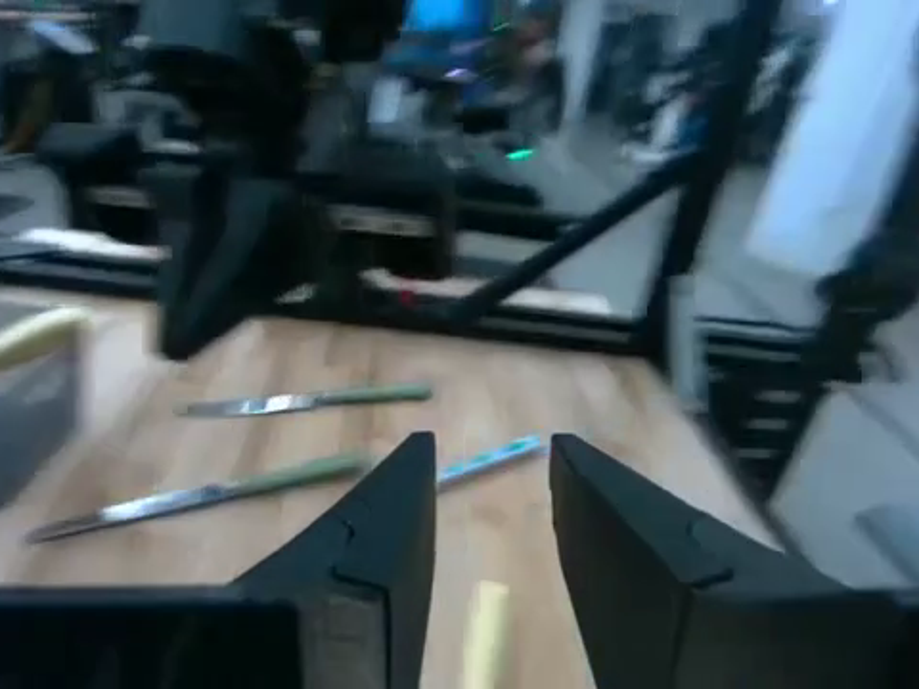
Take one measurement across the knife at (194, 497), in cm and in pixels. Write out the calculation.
True span ≈ 21.9 cm
Edges: (30, 533), (368, 460)
Span in the image = √((368 − 30)² + (533 − 460)²) = 346 px
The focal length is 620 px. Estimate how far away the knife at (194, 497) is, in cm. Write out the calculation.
Depth = focal length × true span ÷ span in the image = 620 × 21.9 ÷ 346 = 39.2 cm
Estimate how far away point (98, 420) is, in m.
0.471
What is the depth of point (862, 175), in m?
3.611
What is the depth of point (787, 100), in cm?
443.7
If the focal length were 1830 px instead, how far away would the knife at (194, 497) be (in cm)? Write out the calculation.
Depth = focal length × true span ÷ span in the image = 1830 × 21.9 ÷ 346 = 115.8 cm
